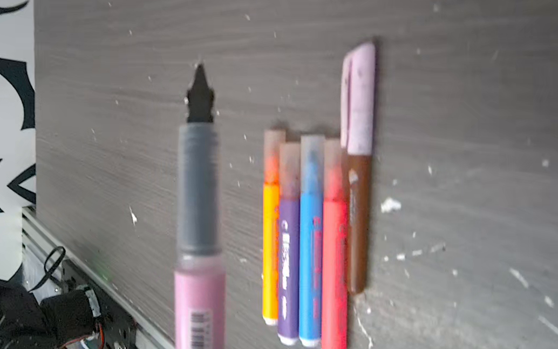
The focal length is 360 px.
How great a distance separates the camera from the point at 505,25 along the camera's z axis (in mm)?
200

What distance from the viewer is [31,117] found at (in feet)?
2.008

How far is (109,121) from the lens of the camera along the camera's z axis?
1.355ft

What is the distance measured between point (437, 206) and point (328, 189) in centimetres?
5.8

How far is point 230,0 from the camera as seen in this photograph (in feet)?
0.965

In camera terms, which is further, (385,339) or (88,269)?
(88,269)

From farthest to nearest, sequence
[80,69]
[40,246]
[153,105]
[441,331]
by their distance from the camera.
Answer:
[40,246] > [80,69] > [153,105] > [441,331]

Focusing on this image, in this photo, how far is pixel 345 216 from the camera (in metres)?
0.234

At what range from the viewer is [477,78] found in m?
0.206

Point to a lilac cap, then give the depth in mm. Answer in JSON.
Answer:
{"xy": [360, 101], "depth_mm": 225}

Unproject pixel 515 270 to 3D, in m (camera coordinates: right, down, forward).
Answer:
(0.109, 0.044, 0.198)

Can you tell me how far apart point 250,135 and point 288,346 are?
15.4 cm

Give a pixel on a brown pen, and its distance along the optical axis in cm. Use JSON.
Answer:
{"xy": [357, 225], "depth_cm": 22.9}

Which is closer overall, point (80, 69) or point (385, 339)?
point (385, 339)

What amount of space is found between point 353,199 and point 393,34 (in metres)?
0.089

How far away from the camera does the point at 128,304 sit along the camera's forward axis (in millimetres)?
407

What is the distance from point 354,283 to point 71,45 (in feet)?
1.508

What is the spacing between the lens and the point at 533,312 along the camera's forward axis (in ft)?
0.639

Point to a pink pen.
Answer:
[198,315]

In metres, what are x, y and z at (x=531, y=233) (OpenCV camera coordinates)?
(0.112, 0.027, 0.195)
